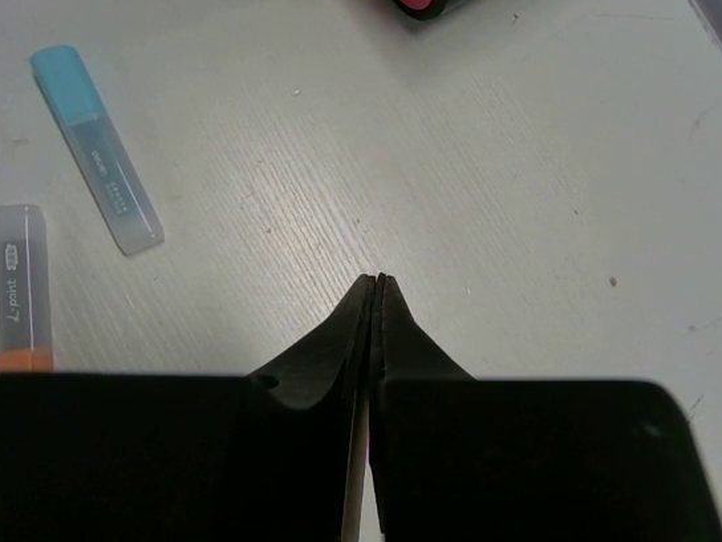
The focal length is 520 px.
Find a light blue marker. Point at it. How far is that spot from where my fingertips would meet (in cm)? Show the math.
Where the fingertips would meet: pixel (376, 289), depth ~ 14.9 cm
Light blue marker: pixel (77, 109), depth ~ 27.2 cm
Ahead = object depth - fingertip depth = 27.2 - 14.9 = 12.3 cm
Right of the fingertips ~ -16.4 cm
Down from the fingertips ~ -8.1 cm
Straight-line distance = sqrt(ahead**2 + right**2 + down**2) = sqrt(12.3**2 + (-16.4)**2 + (-8.1)**2) = 22.0 cm
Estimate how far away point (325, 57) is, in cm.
33.7
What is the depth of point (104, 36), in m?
0.300
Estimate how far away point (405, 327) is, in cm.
10.4
